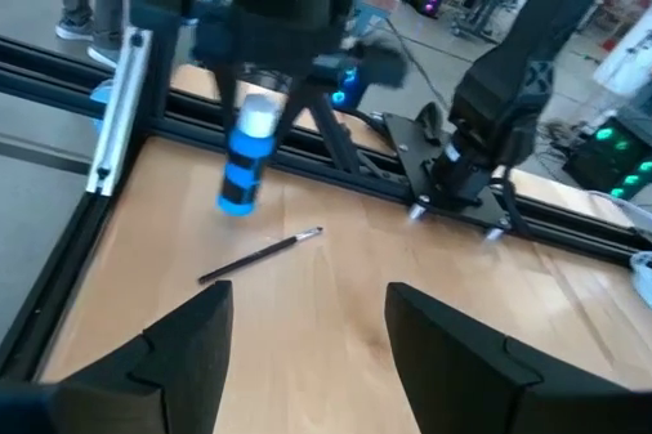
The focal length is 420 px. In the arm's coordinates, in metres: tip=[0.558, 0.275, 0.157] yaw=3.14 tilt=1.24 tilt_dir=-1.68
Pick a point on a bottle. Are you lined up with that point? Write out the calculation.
Bottle: pixel (245, 162)
Spot straight below the gripper: below the picture
Gap right in the picture ≈ -0.007 m
Gap up in the picture ≈ 0.203 m
Picture right, in the arm's axes = (cos(yaw), sin(yaw)) = (cos(3.14), sin(3.14)) = (-1.000, 0.002)
Picture up, in the arm's axes = (-sin(yaw), cos(yaw)) = (-0.002, -1.000)
Move = gap right × picture right + gap up × picture up = -0.007 × (-1.000, 0.002) + 0.203 × (-0.002, -1.000) = (0.007, -0.203) m
Target = tip + move = (0.558, 0.275) + (0.007, -0.203) = (0.565, 0.072) m
Distance to move = √(0.007² + (-0.203)²) = 0.203 m
Lined up (within 0.02 m)? 0.203 ≥ 0.02, so no
